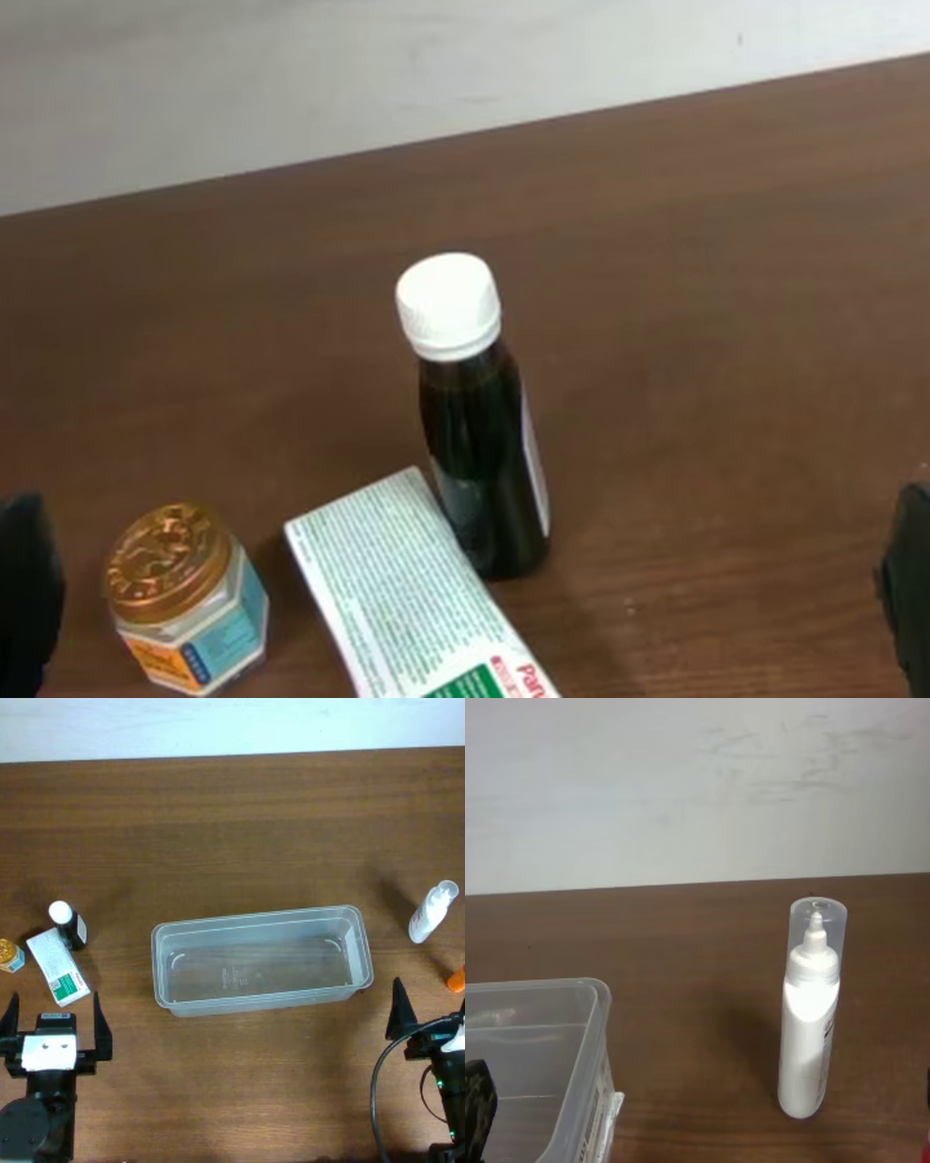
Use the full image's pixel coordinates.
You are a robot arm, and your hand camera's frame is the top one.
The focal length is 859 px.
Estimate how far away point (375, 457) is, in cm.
36.1
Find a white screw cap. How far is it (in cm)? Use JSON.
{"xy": [451, 306], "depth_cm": 24.9}
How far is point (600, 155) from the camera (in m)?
0.562
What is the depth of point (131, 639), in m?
0.263
